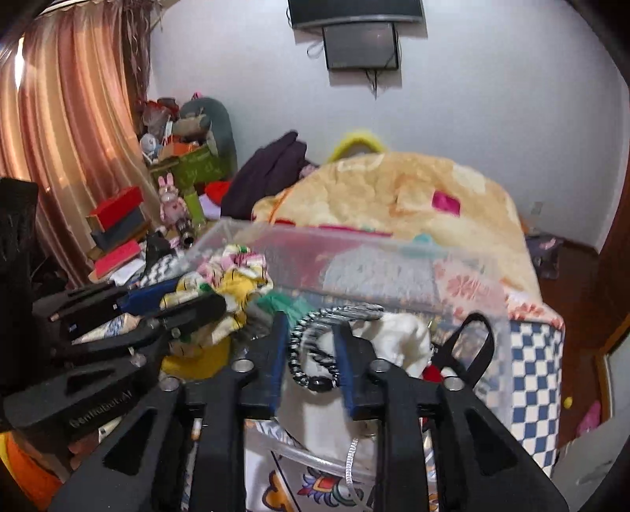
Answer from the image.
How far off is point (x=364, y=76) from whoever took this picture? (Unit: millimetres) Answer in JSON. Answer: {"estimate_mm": 1056}
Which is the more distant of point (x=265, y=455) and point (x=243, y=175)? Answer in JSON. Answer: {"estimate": "point (x=243, y=175)"}
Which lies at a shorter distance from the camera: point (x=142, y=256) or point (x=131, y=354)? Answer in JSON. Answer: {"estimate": "point (x=131, y=354)"}
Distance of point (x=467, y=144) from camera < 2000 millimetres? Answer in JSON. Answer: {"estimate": true}
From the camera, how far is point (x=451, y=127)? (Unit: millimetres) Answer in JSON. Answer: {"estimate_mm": 1061}
